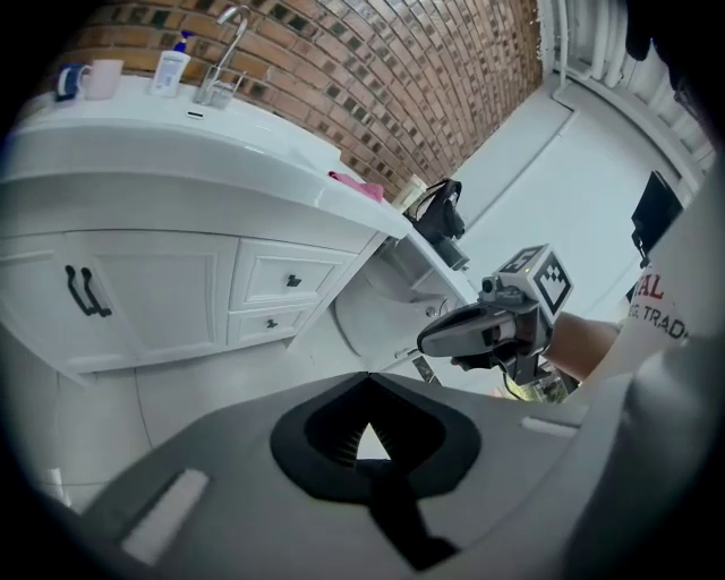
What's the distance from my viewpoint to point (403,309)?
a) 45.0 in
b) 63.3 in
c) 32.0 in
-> c
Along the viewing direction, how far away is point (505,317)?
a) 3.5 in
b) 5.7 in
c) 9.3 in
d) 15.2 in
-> b
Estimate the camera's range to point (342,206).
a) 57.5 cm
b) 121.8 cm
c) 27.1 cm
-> c
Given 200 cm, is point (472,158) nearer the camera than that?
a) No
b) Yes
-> b
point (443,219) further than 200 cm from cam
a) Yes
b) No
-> b
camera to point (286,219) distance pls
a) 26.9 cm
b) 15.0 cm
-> a
